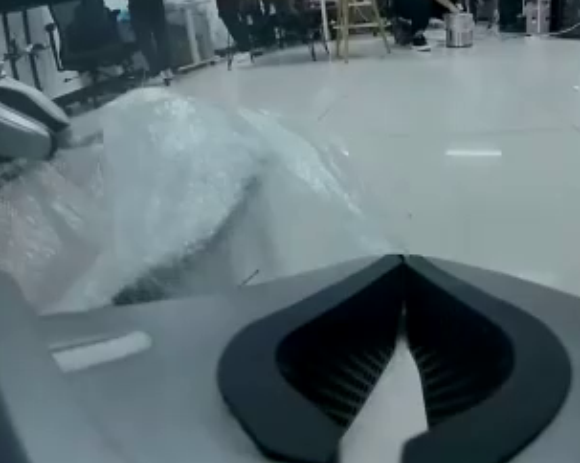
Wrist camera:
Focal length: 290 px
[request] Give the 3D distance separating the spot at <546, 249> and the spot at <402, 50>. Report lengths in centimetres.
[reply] 237.9 centimetres
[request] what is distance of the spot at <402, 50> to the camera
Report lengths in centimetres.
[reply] 200.8 centimetres
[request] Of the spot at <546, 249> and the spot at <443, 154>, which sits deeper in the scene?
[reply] the spot at <443, 154>
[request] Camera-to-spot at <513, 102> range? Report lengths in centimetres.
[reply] 69.8 centimetres
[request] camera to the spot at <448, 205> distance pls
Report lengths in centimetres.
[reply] 45.3 centimetres
